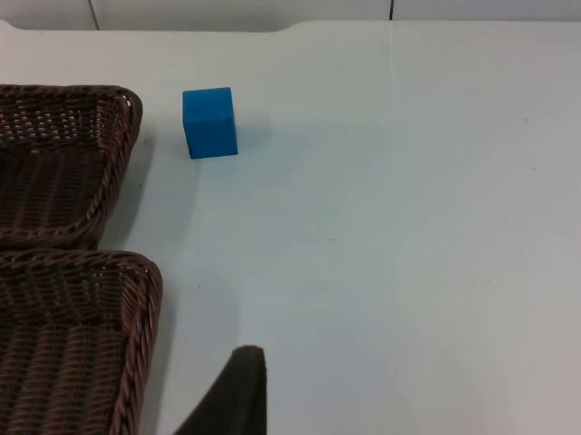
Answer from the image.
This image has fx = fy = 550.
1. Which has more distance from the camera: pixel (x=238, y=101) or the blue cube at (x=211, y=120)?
Pixel (x=238, y=101).
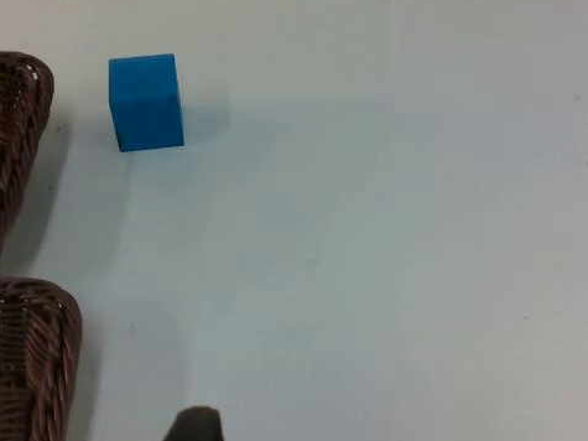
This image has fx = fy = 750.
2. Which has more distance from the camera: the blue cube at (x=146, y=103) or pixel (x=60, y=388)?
The blue cube at (x=146, y=103).
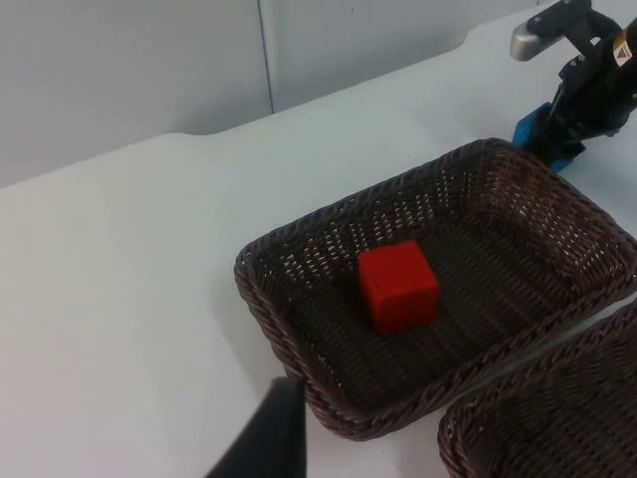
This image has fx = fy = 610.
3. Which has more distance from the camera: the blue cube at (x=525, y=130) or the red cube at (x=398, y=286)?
The blue cube.
